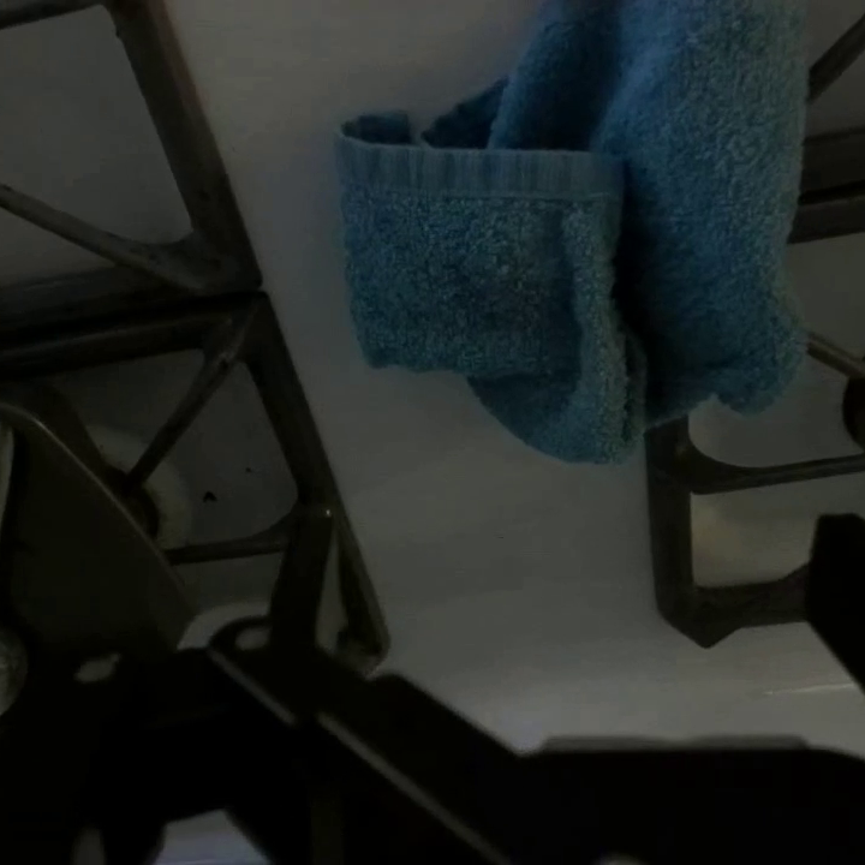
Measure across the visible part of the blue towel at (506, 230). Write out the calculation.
True size ≈ 14.1 cm
Endpoints: (345, 230), (788, 230)
Size in the image = 788 - 345 = 443 px
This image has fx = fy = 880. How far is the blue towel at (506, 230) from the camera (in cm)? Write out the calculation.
Depth = focal length * true size / size in the image = 880 * 14.1 / 443 = 28.0 cm
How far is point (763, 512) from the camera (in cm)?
42.0
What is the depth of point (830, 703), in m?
0.50
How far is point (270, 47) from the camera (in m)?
0.29
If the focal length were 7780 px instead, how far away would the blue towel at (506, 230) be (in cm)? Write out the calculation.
Depth = focal length * true size / size in the image = 7780 * 14.1 / 443 = 247.6 cm
